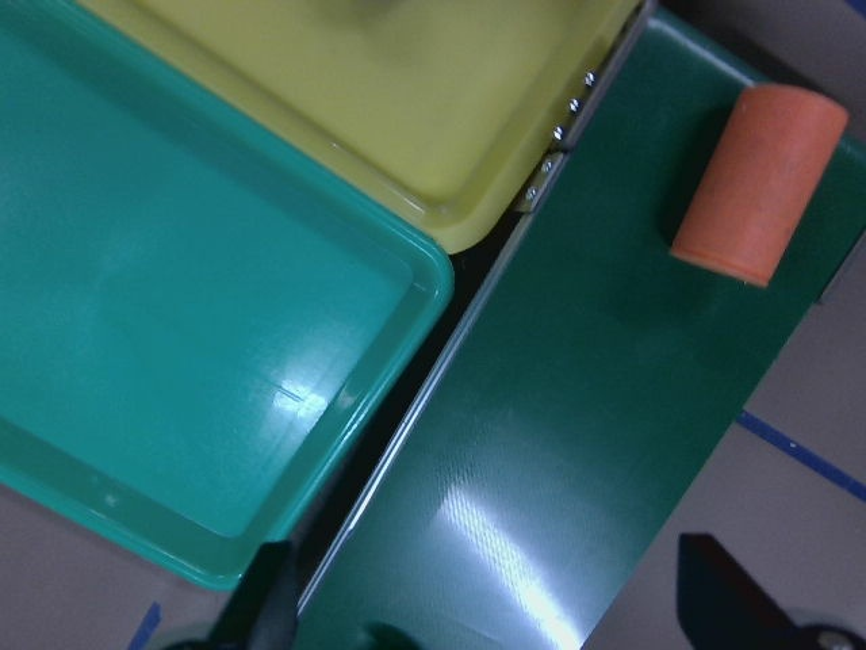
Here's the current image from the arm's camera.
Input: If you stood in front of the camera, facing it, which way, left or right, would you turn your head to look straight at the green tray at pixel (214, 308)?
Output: right
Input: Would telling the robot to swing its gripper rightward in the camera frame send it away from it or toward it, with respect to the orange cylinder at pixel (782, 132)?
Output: toward it
